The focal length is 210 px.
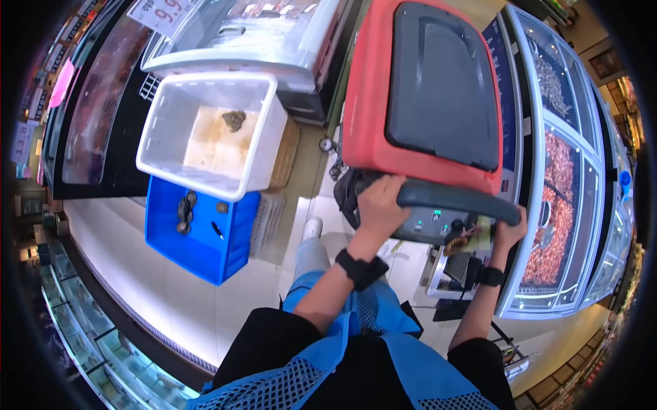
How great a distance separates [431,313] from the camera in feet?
4.219

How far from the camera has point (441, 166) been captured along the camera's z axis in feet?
1.329

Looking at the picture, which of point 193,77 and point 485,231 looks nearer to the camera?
point 485,231

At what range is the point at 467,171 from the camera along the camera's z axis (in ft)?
1.334

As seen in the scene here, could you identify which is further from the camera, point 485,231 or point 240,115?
point 240,115

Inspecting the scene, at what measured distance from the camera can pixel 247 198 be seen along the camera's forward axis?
854mm

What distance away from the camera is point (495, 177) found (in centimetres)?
41.6

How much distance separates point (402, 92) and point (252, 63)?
529 mm

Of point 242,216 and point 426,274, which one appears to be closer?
point 242,216

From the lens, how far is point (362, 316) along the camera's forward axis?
0.377 metres

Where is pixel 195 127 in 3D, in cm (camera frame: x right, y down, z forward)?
(-75.7, -38.0, 93.5)

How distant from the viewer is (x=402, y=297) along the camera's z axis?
1.275m

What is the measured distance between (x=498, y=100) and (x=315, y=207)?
106.4cm

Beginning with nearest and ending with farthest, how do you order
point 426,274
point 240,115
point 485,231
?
point 485,231, point 240,115, point 426,274

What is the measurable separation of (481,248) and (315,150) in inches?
39.54

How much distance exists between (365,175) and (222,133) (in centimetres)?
89.0

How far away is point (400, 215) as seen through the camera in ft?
1.016

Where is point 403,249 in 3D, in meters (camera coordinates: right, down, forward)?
(0.444, 0.335, 1.254)

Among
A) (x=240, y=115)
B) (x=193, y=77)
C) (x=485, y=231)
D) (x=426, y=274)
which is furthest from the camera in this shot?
(x=426, y=274)

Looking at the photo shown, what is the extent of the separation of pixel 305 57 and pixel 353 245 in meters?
0.655

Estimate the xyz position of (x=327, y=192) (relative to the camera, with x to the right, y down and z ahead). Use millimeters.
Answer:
(-34, -27, 1223)

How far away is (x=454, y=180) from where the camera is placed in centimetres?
41.0

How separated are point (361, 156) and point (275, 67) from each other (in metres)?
0.451
